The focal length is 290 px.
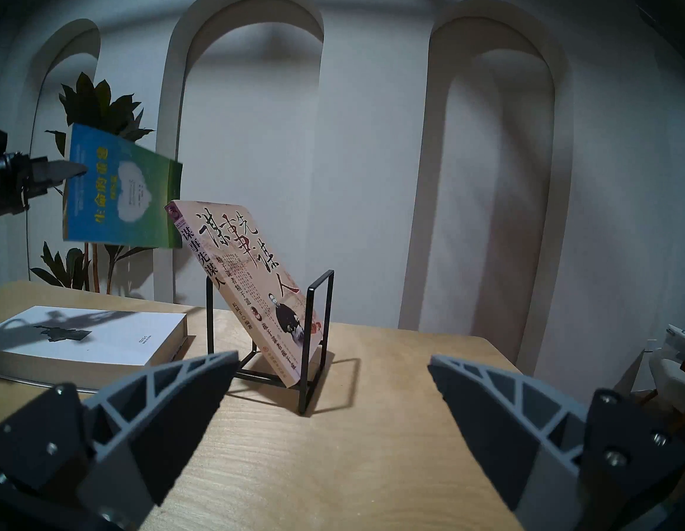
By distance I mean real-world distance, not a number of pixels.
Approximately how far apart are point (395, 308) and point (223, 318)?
1.017 meters

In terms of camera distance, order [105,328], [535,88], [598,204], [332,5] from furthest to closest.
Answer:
[535,88] → [598,204] → [332,5] → [105,328]

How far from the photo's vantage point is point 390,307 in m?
1.420

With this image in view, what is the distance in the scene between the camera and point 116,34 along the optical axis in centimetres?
121.2

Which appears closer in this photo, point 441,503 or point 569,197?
point 441,503

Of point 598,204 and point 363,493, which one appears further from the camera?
point 598,204

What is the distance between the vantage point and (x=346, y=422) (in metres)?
0.288

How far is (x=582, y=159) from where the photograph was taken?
127.9 centimetres

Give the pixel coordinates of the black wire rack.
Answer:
[316, 335]

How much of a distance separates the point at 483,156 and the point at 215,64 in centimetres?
153.7

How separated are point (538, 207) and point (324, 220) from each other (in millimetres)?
1185

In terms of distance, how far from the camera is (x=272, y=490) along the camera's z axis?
197 millimetres

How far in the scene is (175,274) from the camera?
5.260 feet

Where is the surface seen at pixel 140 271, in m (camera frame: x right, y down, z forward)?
(-1.069, 0.026, 1.408)

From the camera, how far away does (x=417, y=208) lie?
1.529 meters

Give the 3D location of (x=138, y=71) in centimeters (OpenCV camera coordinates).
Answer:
(-104.6, -101.3, 125.0)

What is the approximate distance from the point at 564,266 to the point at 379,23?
1496 mm

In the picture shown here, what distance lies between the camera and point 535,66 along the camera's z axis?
140.0 cm
